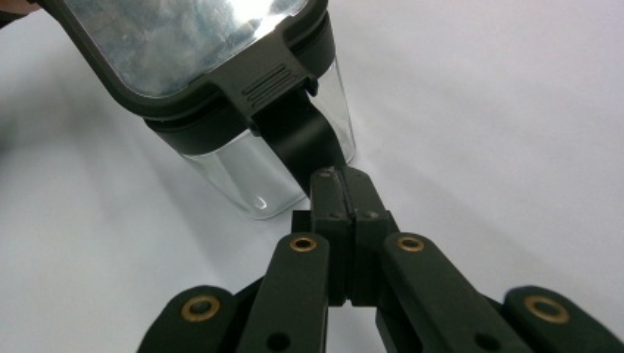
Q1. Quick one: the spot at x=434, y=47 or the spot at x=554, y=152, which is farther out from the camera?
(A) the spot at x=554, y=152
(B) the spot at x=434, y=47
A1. B

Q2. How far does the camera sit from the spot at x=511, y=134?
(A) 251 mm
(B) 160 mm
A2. B

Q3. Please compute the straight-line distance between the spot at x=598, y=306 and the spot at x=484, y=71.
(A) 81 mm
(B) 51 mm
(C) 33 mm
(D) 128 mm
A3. D

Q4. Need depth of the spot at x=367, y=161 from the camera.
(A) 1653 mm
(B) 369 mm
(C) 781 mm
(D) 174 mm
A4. D

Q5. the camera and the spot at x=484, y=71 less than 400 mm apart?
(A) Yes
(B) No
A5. A

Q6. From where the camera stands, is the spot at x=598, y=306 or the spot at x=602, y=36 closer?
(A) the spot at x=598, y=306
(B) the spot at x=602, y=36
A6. A

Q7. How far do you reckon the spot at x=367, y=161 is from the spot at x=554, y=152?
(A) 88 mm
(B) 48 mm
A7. A

